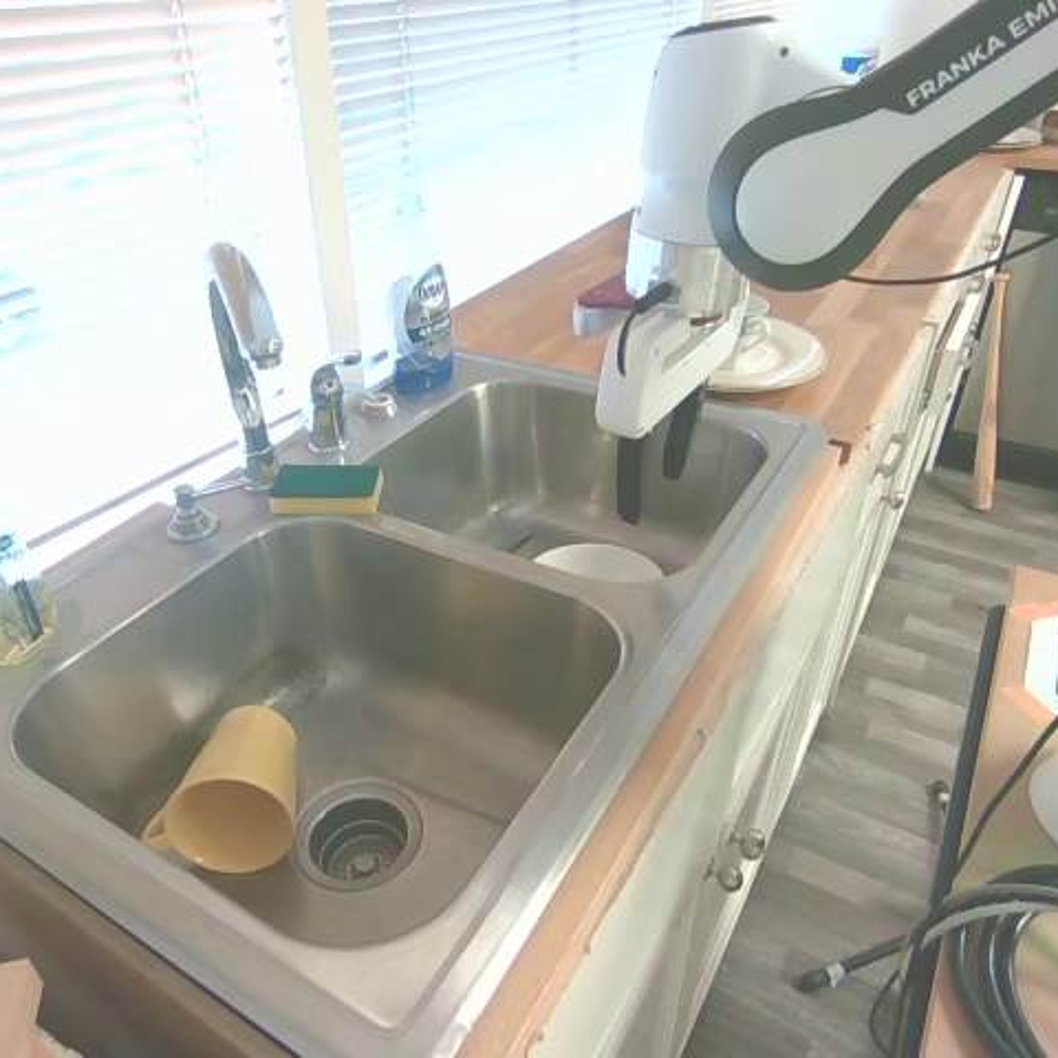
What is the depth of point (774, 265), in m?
0.49
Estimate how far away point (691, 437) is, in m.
0.74
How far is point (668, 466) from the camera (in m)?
0.77
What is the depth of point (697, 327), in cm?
63.0
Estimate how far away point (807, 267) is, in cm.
48.2
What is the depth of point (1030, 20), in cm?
40.2
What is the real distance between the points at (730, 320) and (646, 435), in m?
0.14
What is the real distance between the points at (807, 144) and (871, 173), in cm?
3.6
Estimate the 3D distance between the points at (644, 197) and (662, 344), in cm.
10.4
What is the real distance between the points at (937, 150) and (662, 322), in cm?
19.9
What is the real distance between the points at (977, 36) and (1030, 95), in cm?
3.8
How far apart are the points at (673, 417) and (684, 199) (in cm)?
21.0
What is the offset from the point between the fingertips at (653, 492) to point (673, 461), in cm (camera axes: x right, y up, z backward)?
2.2, 2.8, -2.1
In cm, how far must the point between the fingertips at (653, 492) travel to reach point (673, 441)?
5.0
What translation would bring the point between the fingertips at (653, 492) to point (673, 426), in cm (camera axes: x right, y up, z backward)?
1.8, 5.7, -0.5
